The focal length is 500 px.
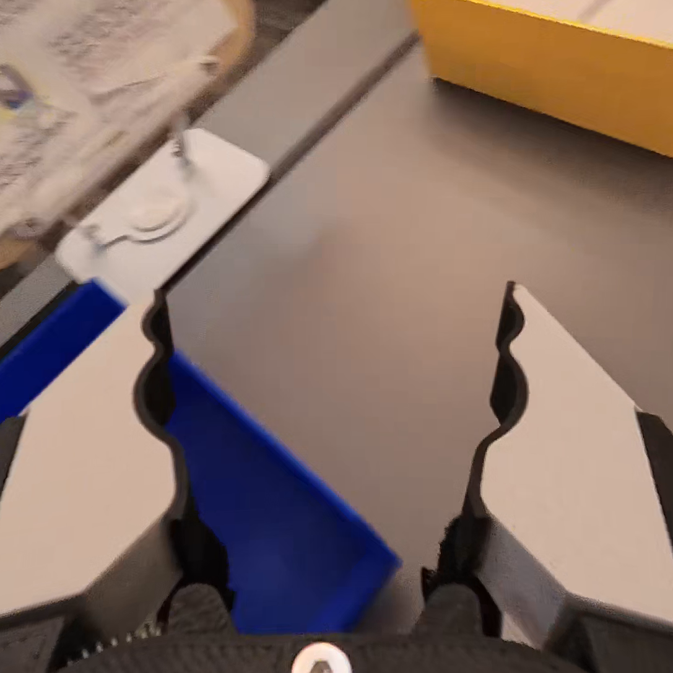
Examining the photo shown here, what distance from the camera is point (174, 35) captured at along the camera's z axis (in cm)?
39.5

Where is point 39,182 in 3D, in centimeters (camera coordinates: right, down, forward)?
(-22.4, -11.6, 37.5)

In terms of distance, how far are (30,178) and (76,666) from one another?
0.407m

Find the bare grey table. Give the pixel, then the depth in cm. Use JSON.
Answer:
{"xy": [451, 248], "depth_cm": 42.9}

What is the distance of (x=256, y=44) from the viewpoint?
196.7 cm

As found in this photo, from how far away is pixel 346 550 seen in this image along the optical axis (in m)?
0.341

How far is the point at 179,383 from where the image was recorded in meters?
0.441

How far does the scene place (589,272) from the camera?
385 millimetres

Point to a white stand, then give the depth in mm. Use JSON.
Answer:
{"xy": [217, 189], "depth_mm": 542}

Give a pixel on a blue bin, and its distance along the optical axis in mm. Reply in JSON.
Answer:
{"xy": [283, 525], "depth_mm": 361}

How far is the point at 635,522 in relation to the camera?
0.069 m

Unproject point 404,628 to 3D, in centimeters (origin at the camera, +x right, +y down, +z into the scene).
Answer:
(4.2, 18.1, 31.3)

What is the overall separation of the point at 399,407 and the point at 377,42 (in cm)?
45.6

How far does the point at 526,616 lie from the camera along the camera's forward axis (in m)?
0.067

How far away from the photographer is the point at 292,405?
403mm
